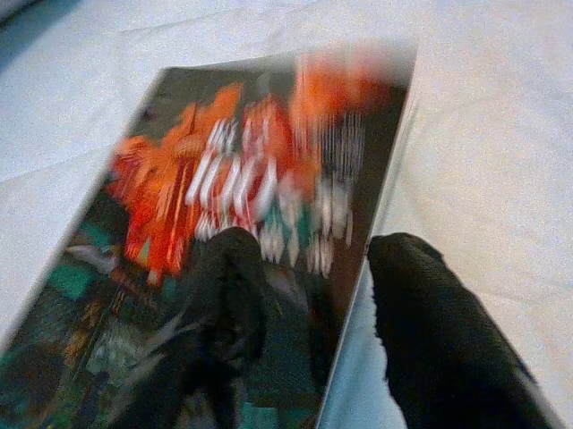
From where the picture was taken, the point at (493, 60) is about 23 cm away.
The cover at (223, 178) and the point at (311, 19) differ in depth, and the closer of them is the cover at (223, 178).
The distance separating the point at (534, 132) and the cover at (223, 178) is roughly 18 cm.
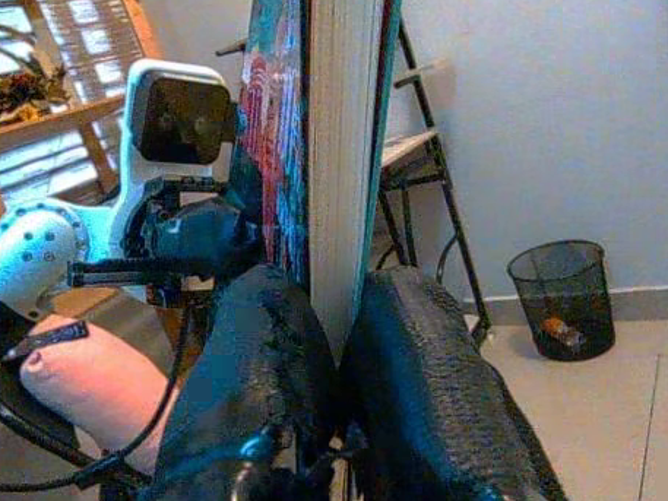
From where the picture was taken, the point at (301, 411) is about 6 cm away.
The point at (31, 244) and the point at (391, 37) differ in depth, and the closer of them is the point at (391, 37).
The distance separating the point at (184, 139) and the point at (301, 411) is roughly 24 cm.
